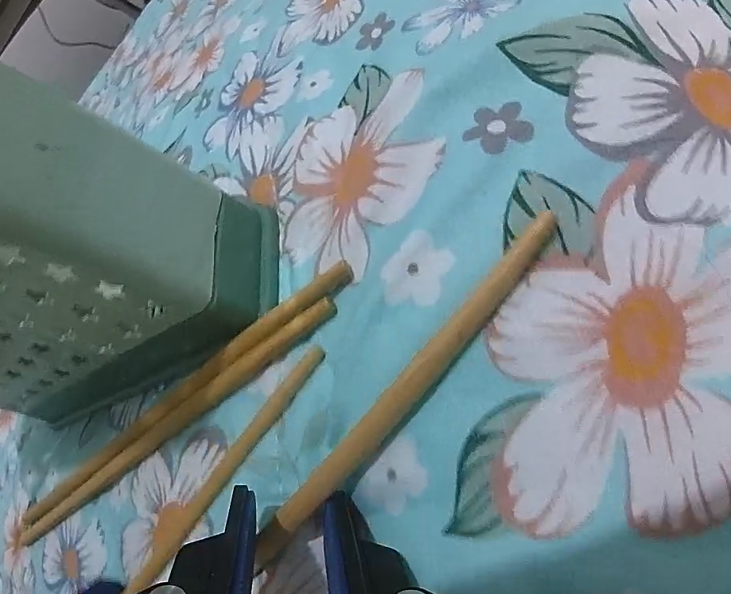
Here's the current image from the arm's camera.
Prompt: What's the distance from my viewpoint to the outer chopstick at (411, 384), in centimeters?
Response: ~10.4 cm

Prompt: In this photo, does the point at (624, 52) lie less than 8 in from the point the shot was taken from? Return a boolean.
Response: True

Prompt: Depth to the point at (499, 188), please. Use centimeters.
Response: ~11.3 cm

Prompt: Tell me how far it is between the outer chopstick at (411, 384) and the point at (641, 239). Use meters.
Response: ~0.058 m

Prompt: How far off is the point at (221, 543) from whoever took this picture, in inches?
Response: ~3.4 in

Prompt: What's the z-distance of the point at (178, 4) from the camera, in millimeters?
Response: ~373 mm

